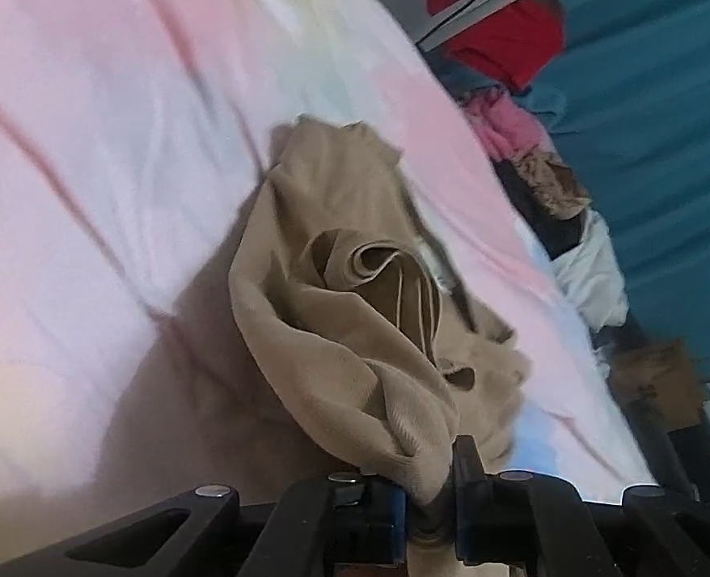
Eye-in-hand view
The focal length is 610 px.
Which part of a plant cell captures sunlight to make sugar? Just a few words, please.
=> The chloroplast
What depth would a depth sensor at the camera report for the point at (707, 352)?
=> About 202.0 cm
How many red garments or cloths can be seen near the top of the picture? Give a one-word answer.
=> One
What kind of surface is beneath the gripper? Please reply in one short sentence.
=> It is a soft fabric surface, like a bedsheet, in blended pastel colors.
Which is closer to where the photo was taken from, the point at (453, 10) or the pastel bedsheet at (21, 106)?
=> The pastel bedsheet at (21, 106)
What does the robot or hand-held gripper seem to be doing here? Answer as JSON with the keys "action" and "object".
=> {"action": "gripping", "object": "tan cloth"}
